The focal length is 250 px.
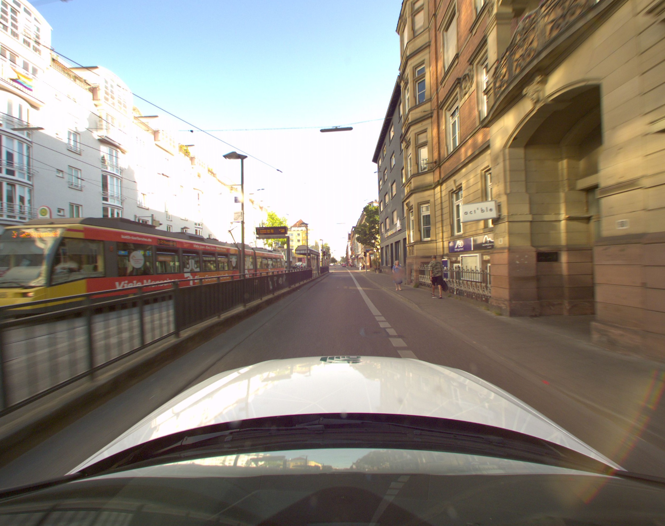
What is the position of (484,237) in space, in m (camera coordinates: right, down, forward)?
(5.51, -0.87, 9.29)

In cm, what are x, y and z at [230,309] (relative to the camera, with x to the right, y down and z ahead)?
(-256, 113, 593)

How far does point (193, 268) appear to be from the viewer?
1344 cm

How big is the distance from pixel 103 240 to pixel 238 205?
209 inches

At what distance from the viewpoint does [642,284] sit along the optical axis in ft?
12.2

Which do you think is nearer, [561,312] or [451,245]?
[561,312]

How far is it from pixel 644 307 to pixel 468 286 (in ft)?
17.1

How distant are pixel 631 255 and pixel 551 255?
125 inches

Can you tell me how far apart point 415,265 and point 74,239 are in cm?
1445

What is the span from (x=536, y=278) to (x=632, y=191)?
3.37 meters

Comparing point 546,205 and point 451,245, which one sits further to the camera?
point 451,245

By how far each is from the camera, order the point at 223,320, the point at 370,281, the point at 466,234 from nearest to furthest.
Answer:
the point at 223,320 → the point at 466,234 → the point at 370,281

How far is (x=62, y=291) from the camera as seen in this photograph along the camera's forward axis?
7.42 metres

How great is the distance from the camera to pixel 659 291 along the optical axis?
3533mm

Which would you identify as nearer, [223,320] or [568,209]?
[223,320]

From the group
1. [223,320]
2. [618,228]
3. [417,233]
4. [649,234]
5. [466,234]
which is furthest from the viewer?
[417,233]

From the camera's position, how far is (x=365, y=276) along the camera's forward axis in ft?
87.1

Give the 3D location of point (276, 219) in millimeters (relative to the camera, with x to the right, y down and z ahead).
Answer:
(-15243, -10264, 62390)

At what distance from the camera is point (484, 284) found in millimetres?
7910

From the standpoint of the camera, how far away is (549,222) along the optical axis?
6.85 m

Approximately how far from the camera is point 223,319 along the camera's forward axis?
5650mm

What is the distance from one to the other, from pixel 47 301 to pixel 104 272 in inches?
69.5

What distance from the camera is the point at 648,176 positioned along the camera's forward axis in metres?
3.64
